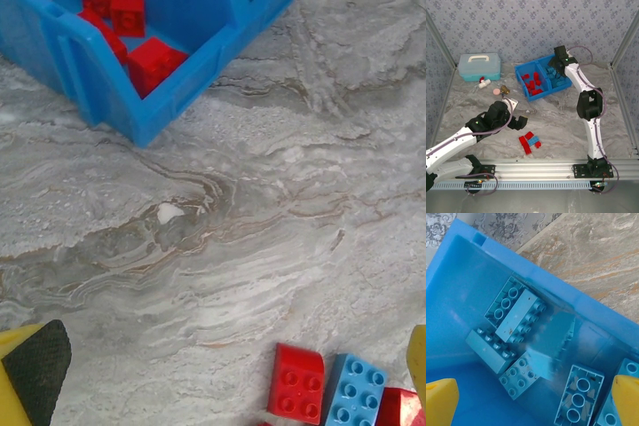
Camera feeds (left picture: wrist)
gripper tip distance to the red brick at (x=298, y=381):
16.5cm.
